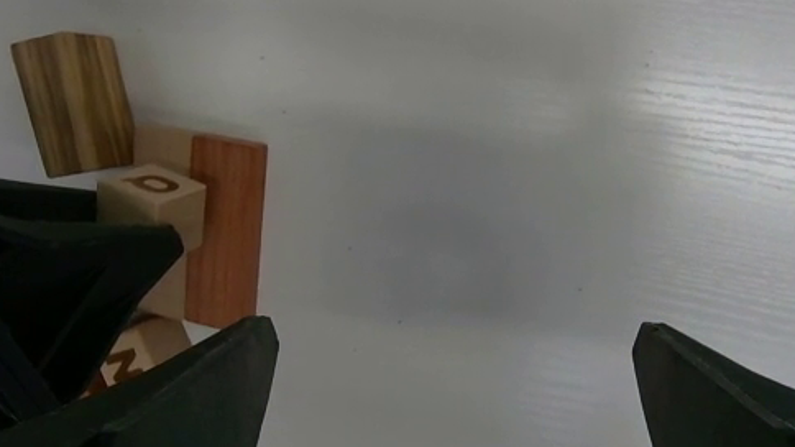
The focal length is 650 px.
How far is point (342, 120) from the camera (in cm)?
28.4
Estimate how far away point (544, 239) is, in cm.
27.8
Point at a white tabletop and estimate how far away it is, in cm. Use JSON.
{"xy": [664, 86], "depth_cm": 25.5}
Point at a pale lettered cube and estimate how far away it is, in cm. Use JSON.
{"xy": [155, 198], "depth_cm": 25.0}
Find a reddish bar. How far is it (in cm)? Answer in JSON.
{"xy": [229, 232], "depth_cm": 29.2}
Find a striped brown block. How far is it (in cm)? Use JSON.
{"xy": [71, 101], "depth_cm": 27.6}
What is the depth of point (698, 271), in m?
0.268
